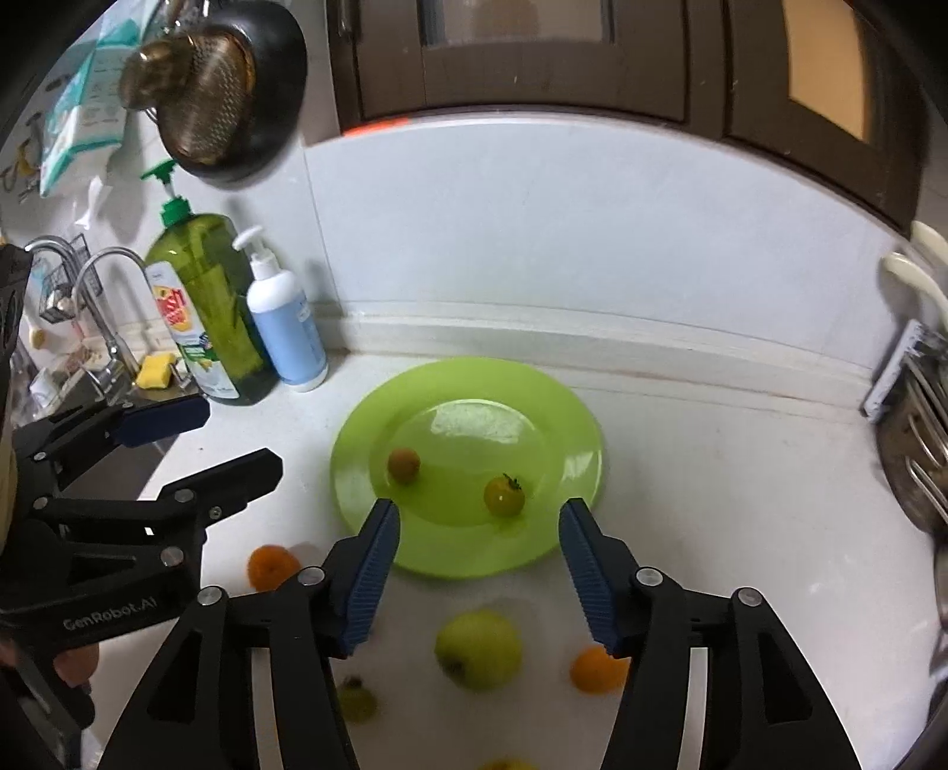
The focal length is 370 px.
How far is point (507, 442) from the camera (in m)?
0.307
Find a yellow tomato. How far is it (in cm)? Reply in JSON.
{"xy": [504, 496], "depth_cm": 24.4}
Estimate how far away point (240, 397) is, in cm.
35.4
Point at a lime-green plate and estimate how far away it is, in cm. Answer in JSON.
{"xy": [534, 557], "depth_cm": 22.0}
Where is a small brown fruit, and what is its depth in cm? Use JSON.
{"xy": [403, 464], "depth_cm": 27.2}
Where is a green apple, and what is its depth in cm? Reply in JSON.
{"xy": [479, 649], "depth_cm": 15.8}
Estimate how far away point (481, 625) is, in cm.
17.0
